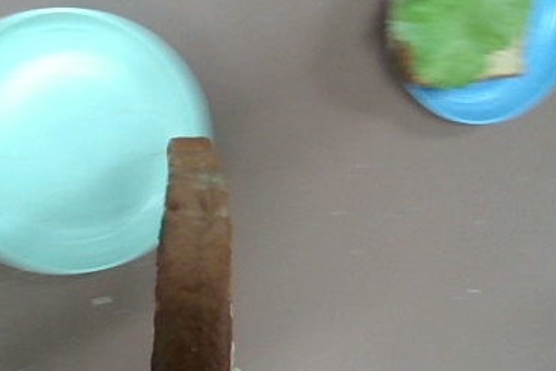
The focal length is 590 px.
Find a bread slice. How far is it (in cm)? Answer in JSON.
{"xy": [191, 317], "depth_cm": 13.6}
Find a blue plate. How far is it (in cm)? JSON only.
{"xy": [53, 109], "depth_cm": 44.5}
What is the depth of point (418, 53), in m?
0.464
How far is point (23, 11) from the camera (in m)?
0.426
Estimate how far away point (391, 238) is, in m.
0.560
